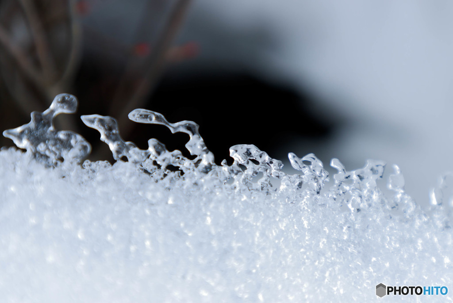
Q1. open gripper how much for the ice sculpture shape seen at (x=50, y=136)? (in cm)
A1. 1.5 cm.

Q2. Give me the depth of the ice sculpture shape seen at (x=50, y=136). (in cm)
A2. 10.4 cm.

